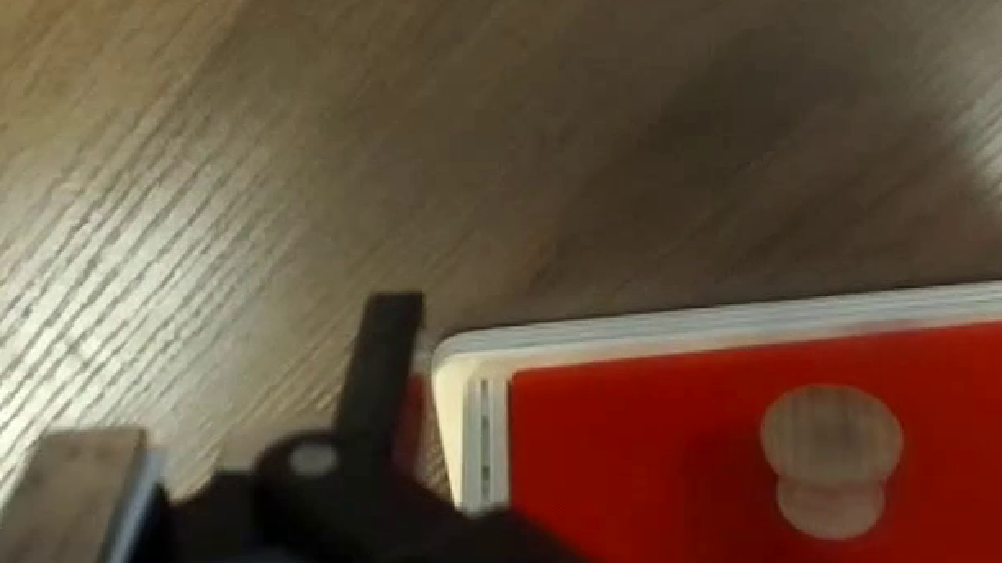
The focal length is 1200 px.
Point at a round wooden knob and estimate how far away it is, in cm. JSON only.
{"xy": [834, 432], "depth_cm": 22.3}
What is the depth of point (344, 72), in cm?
23.5
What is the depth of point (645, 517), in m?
0.223
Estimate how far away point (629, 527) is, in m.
0.222
